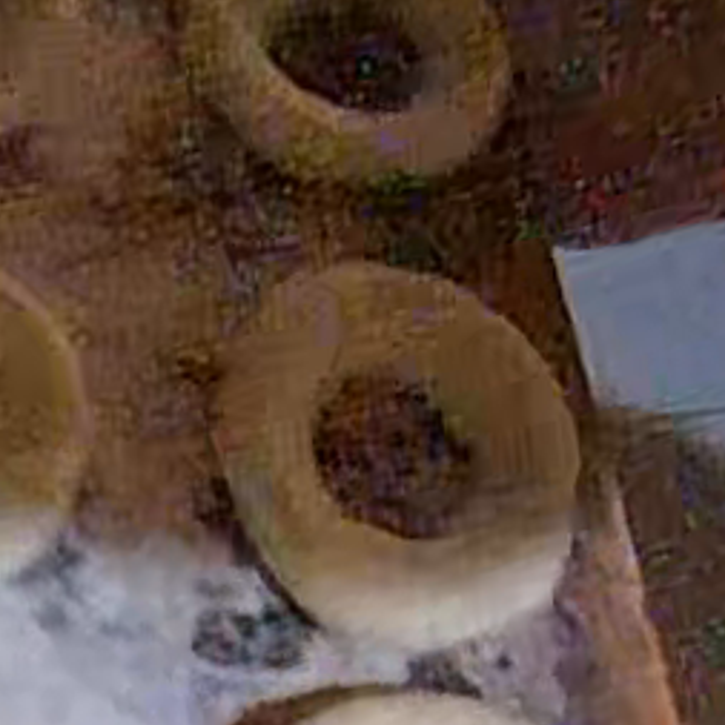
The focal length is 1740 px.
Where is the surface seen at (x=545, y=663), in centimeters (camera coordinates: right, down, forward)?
(2.9, 4.8, 28.3)

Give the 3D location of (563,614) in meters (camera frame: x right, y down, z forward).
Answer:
(0.032, 0.041, 0.285)

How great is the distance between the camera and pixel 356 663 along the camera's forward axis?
0.275m

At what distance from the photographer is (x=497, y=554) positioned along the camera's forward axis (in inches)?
11.26

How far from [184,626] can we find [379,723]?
0.113 ft

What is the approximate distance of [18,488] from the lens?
276mm

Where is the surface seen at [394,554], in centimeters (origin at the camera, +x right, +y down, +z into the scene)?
(0.5, 3.1, 28.4)

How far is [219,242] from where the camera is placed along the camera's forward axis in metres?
0.310

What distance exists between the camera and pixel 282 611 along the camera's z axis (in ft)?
0.904

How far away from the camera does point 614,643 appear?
288mm

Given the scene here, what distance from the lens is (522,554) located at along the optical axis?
286mm

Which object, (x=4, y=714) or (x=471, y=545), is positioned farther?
(x=471, y=545)

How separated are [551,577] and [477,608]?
0.013m

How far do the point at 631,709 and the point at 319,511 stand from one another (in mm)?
59

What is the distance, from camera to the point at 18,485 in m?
0.276

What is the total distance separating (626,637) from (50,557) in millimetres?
95

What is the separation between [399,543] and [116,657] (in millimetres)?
50

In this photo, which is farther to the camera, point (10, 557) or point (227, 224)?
point (227, 224)

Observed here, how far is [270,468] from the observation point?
0.287m

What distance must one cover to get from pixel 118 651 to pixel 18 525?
2.6cm
